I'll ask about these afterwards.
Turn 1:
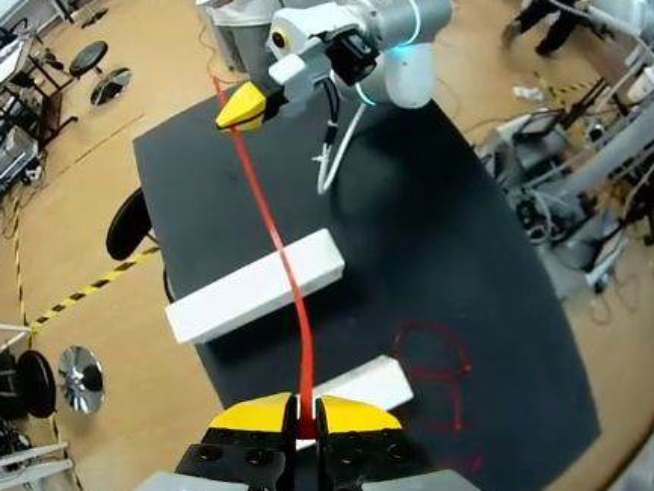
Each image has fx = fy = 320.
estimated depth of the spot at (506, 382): 50.3 cm
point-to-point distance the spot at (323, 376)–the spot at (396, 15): 55.4 cm
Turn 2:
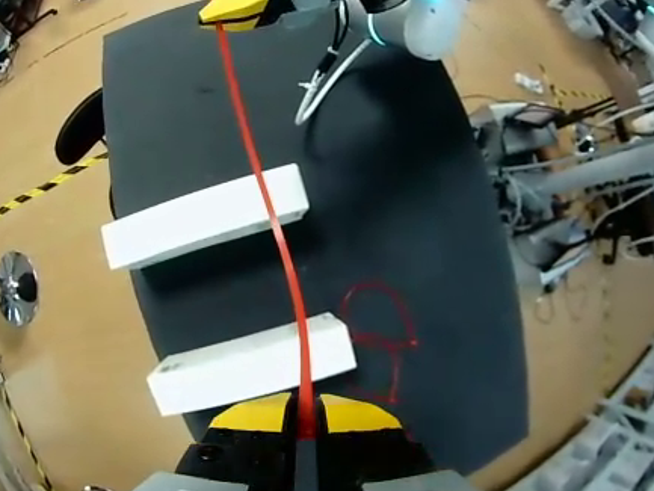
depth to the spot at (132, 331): 112.9 cm
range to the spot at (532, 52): 165.5 cm
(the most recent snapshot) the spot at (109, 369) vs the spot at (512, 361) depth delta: 52.6 cm
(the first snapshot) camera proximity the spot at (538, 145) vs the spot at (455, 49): The spot at (538, 145)
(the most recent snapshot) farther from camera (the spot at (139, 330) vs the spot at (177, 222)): The spot at (139, 330)
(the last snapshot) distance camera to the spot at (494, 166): 117.0 cm
